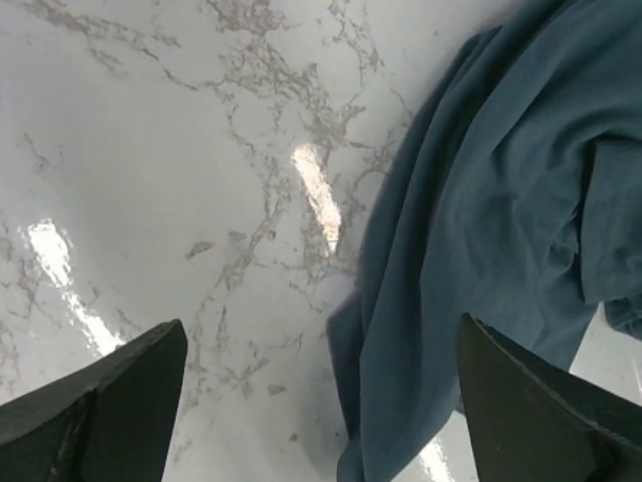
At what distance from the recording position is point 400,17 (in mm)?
304

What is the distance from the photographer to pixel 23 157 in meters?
0.253

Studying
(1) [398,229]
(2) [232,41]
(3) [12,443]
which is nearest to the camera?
(3) [12,443]

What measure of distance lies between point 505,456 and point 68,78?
23.9cm

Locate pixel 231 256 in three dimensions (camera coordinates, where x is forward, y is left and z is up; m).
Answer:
(0.294, 0.047, -0.008)

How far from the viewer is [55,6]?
0.814ft

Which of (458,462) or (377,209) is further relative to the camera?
(458,462)

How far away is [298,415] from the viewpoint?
1.059 ft

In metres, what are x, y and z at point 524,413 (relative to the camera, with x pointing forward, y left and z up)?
(0.096, -0.035, -0.030)

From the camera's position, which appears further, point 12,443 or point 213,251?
point 213,251

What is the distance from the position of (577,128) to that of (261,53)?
17.4 centimetres

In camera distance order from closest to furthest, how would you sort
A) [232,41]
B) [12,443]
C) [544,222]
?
1. [12,443]
2. [232,41]
3. [544,222]

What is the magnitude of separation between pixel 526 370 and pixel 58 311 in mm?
233

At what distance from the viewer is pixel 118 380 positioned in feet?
0.332

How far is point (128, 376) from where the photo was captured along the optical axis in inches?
4.17

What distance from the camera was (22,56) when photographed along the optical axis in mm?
247

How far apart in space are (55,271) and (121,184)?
0.051m

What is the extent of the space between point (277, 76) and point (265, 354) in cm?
14.7

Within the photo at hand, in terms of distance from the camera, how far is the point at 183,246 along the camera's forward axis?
11.19 inches

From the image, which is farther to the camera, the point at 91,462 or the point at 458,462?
the point at 458,462

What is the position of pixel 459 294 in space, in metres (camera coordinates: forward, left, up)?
(0.261, -0.065, -0.025)

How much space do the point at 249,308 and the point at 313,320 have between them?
0.122 ft

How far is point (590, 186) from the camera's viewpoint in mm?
327
